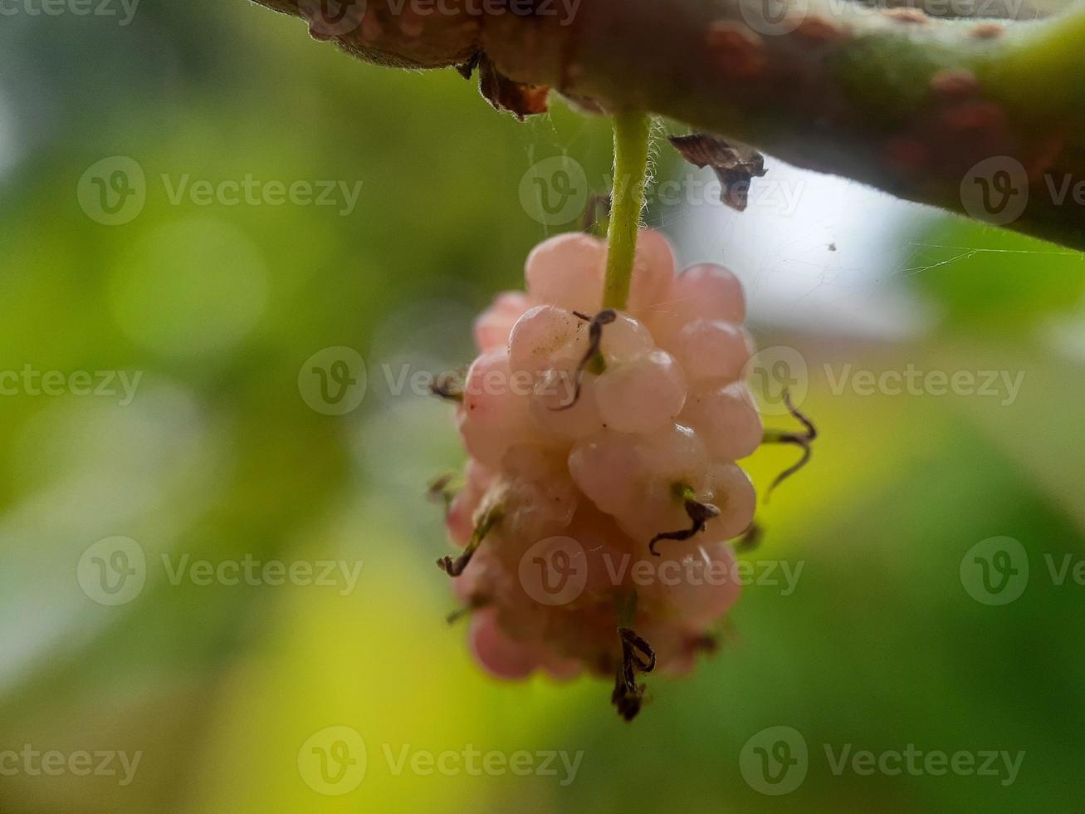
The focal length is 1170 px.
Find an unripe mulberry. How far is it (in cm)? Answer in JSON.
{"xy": [601, 469], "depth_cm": 4.8}
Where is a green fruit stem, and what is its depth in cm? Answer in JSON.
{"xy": [625, 204], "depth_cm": 4.5}
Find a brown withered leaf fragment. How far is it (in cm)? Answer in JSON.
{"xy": [724, 164], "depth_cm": 4.4}
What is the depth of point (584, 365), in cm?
4.6
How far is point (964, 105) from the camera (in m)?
0.04
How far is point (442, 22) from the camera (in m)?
0.04
